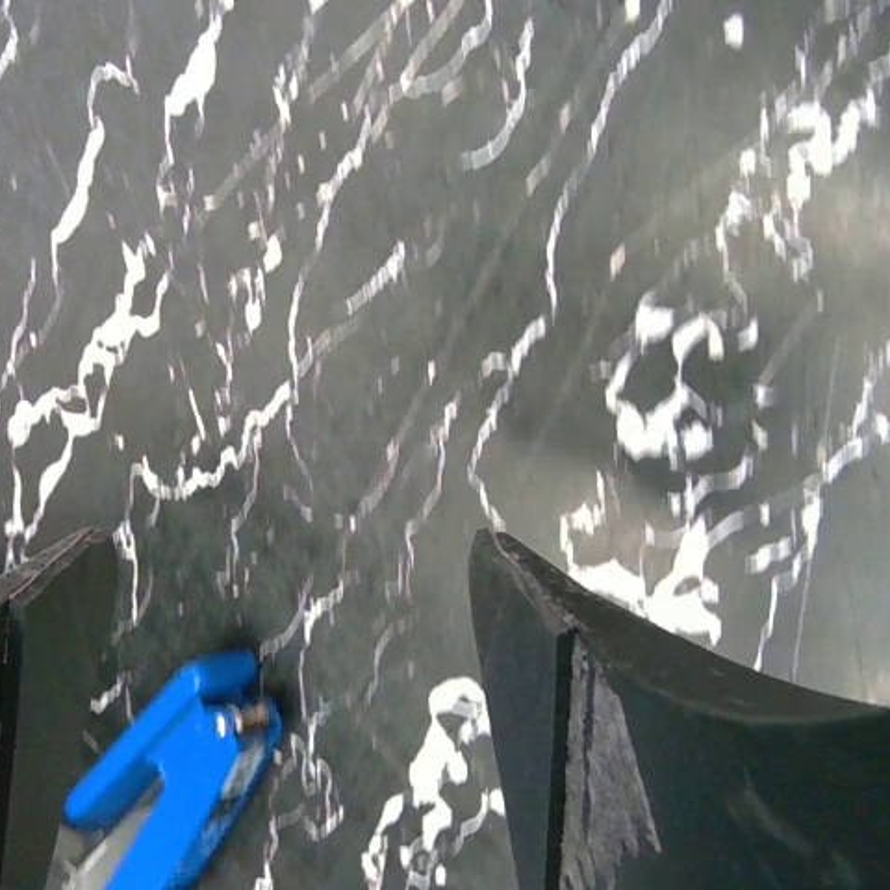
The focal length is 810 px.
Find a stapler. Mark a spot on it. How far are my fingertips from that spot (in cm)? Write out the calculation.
Where the fingertips would meet: pixel (287, 548), depth ≈ 14.9 cm
Stapler: pixel (156, 801), depth ≈ 31.9 cm
Ahead = object depth - fingertip depth = 31.9 - 14.9 = 17.0 cm
Right of the fingertips ≈ -6.1 cm
Down from the fingertips ≈ 12.1 cm
Distance = √(ahead² + right² + down²) = √(17.0² + (-6.1)² + 12.1²) = 21.7 cm
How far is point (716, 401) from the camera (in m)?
0.215
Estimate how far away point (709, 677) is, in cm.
7.8
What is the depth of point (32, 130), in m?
0.319
